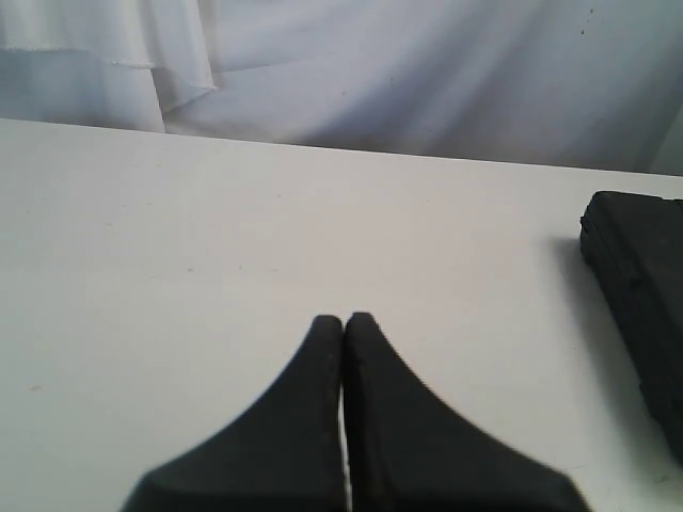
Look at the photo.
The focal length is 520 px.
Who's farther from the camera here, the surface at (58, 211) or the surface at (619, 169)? The surface at (619, 169).
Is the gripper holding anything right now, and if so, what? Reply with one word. Nothing
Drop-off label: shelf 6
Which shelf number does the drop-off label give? The drop-off label gives shelf 6.
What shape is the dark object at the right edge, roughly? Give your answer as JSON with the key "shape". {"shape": "rectangular"}
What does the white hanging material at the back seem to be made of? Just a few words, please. Thin white fabric or sheeting
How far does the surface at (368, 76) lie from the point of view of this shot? 78.2 centimetres.
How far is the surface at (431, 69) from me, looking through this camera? 77.4 centimetres.
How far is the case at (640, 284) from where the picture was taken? 37.2 centimetres.
